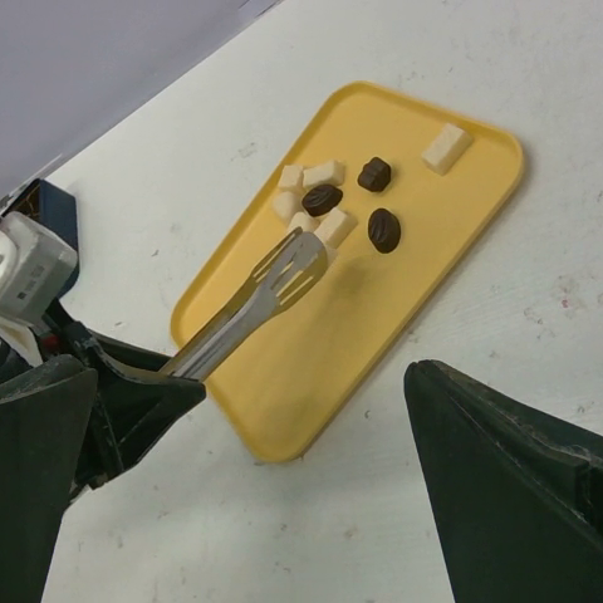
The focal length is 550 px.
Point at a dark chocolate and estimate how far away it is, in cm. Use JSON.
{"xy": [385, 226], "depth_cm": 42.2}
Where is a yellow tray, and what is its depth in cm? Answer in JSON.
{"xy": [282, 386], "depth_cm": 44.9}
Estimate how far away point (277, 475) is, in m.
0.42
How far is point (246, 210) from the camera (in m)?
0.54
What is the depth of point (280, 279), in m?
0.39
